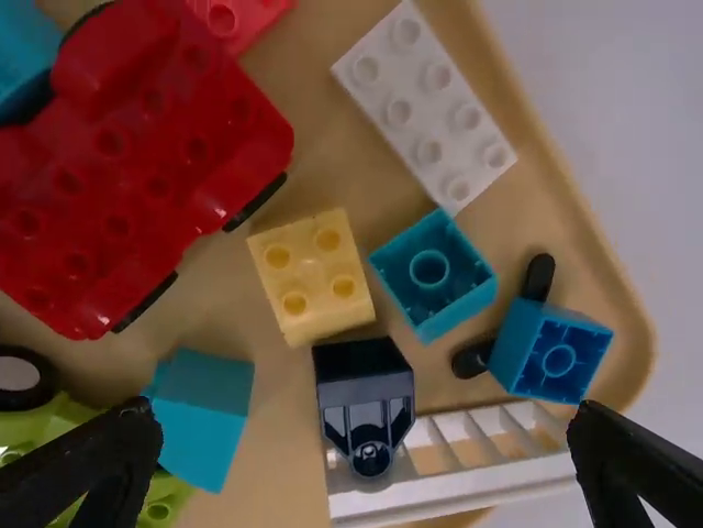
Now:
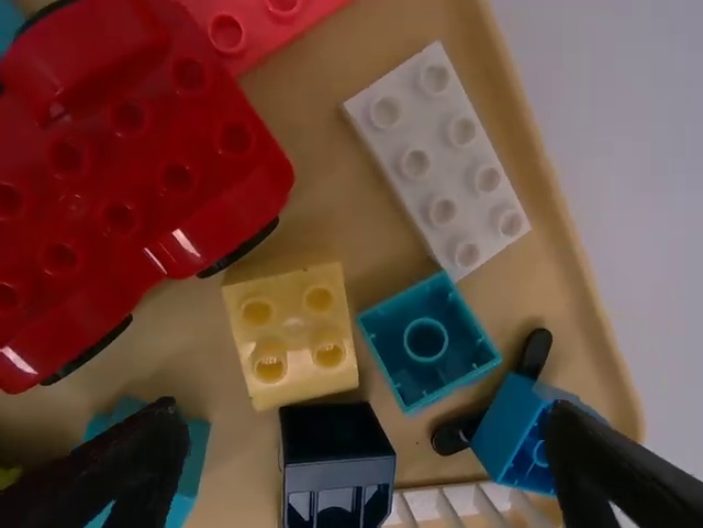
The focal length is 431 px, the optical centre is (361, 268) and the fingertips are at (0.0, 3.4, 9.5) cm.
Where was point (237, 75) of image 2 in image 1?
[236, 55]
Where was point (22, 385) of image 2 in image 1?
[98, 332]
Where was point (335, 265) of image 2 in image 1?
[339, 210]
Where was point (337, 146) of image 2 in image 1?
[330, 106]
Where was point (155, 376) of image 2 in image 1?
[203, 325]
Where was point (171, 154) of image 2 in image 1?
[190, 129]
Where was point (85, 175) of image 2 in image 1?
[125, 156]
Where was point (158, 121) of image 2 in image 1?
[176, 103]
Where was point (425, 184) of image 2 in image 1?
[411, 129]
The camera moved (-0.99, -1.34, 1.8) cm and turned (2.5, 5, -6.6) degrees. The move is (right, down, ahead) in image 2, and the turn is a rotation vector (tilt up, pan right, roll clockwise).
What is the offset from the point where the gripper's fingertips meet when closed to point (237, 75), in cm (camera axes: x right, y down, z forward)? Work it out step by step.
In image 1: (236, 55)
Lens distortion: small
With the camera's turn undone = (236, 55) rotated by (-2.5, -5, 6.6) degrees = (222, 57)
Shift in y = 57 - 75 = -18 px
Pixels from centre = 57 - 268 = -211 px
Depth = (focal length * move down - pixels from centre * move ahead) / shift = (431 * (-1.34) - (-211) * 1.8) / (-18) = (-577.54 - (-379.8)) / (-18) = -197.74 / (-18) = 11.0 cm
Right of the camera = (x - centre x) * depth / focal length = (237 - 361) * 11.0 / 431 = -3.2 cm
Down from the camera = (y - centre y) * depth / focal length = (75 - 268) * 11.0 / 431 = -4.9 cm
From the fingertips = (right, down, depth) - fingertips = (-3.2, -4.9, 11.0) - (0.0, 3.4, 9.5) = (-3.2, -8.3, 1.5) cm
Is that point where the fingertips would close? no
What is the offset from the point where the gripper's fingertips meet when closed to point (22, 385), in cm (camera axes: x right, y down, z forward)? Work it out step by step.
In image 1: (98, 332)
Lens distortion: small
With the camera's turn undone = (98, 332) rotated by (-2.5, -5, 6.6) degrees = (34, 321)
Shift in y = 321 - 385 = -64 px
Pixels from centre = 321 - 268 = 53 px
Depth = (focal length * move down - pixels from centre * move ahead) / shift = (431 * (-1.34) - 53 * 1.8) / (-64) = (-577.54 - 95.4) / (-64) = -672.94 / (-64) = 10.5 cm
Right of the camera = (x - centre x) * depth / focal length = (22 - 361) * 10.5 / 431 = -8.3 cm
Down from the camera = (y - centre y) * depth / focal length = (385 - 268) * 10.5 / 431 = 2.9 cm
From the fingertips = (right, down, depth) - fingertips = (-8.3, 2.9, 10.5) - (0.0, 3.4, 9.5) = (-8.3, -0.5, 1.0) cm
Is that point where the fingertips would close? no
